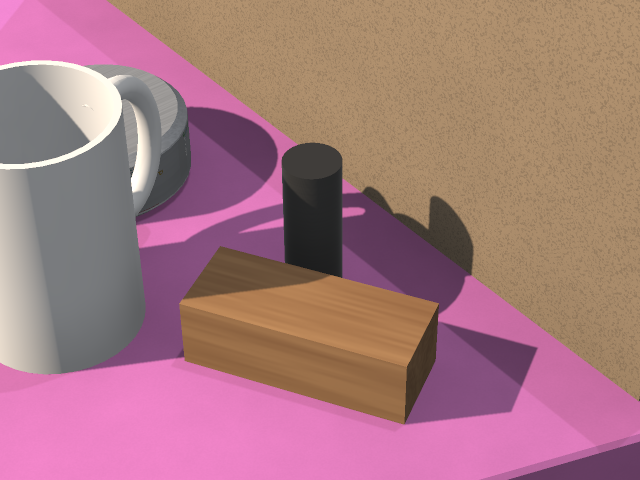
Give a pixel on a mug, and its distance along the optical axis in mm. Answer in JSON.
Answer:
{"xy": [71, 214], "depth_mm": 529}

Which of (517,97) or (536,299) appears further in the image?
(536,299)

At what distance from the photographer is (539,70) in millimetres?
528

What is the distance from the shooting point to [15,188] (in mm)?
516

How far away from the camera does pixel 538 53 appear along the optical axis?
20.64 inches

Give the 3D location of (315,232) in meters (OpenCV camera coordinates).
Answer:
(-0.002, -0.003, 0.587)

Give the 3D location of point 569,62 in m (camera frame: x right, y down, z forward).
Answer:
(0.088, -0.063, 0.513)

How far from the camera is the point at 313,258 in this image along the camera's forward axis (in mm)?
596

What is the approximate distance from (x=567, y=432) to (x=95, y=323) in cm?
18.7

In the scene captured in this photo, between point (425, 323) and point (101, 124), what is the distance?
14.9 centimetres

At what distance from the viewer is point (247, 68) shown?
701 mm

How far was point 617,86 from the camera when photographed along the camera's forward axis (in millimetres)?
498

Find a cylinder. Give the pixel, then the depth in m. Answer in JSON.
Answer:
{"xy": [313, 207], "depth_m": 0.578}

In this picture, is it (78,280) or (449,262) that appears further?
(449,262)

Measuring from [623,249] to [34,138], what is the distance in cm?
23.6

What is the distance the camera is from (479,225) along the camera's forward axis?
59.9 centimetres

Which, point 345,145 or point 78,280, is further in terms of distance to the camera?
point 345,145

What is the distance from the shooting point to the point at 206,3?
2.321 ft
